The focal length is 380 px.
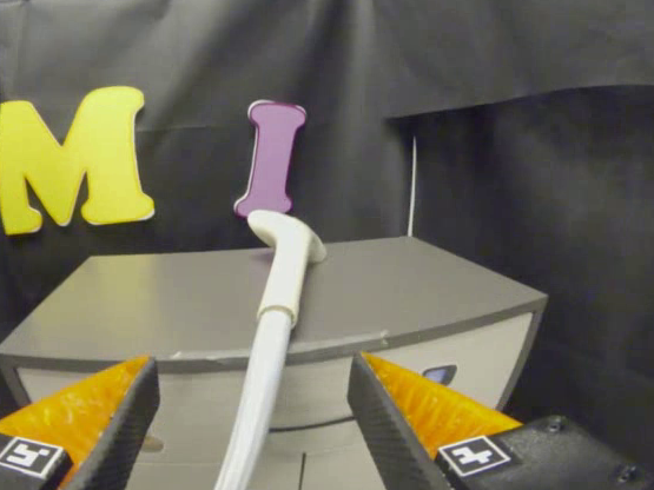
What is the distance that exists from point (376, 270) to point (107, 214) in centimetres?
53.9

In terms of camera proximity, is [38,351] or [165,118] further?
[165,118]

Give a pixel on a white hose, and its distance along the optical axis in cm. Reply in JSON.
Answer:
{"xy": [250, 426], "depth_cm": 20.6}

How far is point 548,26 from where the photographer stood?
14.65 inches

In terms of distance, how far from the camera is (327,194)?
0.907m

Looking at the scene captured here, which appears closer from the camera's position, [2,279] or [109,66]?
[2,279]

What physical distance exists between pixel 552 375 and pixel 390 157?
649 millimetres

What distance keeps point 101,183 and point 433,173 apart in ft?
2.303

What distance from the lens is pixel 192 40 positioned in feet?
2.136

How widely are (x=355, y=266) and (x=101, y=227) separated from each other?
0.522 meters

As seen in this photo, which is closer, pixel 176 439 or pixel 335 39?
pixel 176 439

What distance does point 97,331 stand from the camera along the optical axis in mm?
278

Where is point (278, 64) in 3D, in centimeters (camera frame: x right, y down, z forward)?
(-9.4, -46.0, 75.2)

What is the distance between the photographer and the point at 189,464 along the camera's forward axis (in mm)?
285

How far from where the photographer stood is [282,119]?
0.807 meters

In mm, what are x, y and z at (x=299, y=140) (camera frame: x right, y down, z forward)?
(-58, -276, 851)

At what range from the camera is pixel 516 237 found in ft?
2.004

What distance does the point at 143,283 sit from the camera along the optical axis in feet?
1.339
